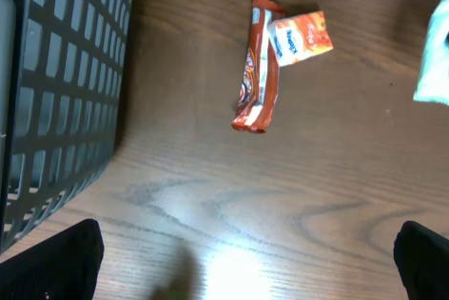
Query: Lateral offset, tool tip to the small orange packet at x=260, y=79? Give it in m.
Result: 0.016 right
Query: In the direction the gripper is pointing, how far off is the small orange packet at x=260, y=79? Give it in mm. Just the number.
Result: 294
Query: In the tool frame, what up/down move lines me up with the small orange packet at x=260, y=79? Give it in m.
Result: 0.040 down
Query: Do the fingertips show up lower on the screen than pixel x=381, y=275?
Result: no
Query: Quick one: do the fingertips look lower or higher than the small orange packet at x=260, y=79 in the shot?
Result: lower
